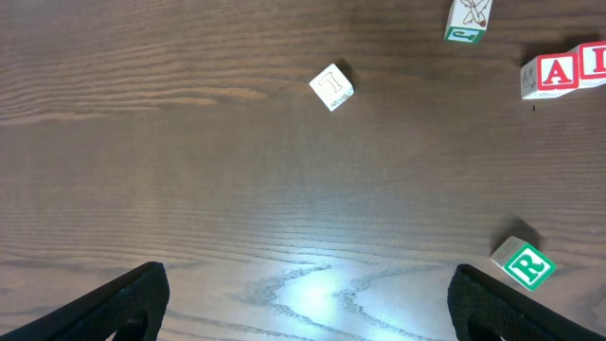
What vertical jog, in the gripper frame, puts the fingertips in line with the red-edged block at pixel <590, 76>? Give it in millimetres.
Up: 33 millimetres
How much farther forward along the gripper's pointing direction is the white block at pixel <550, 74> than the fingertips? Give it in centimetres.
18.6 centimetres
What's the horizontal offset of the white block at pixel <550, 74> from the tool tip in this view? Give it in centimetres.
Right: 19.9 centimetres
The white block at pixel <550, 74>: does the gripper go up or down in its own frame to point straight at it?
Up
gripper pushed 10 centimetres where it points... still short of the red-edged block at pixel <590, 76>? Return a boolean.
True
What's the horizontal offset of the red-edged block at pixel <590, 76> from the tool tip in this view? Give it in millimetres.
Right: 228 millimetres
